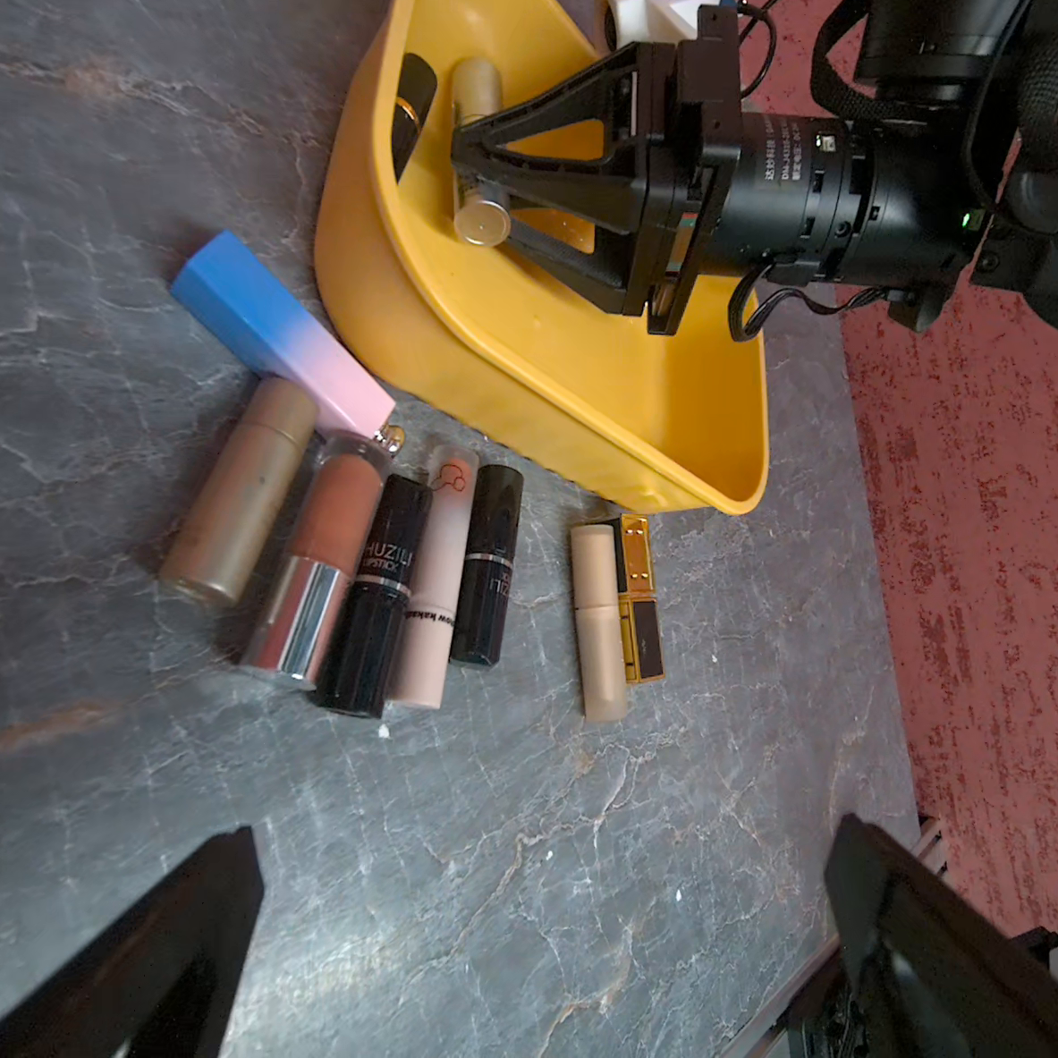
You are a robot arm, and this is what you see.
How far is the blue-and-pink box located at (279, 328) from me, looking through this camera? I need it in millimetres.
186 mm.

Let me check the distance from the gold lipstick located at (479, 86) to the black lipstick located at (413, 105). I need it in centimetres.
4 cm.

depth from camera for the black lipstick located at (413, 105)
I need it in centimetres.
24 cm.

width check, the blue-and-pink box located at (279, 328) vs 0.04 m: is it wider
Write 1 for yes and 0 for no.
0

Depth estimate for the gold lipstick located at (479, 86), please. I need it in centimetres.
26 cm.

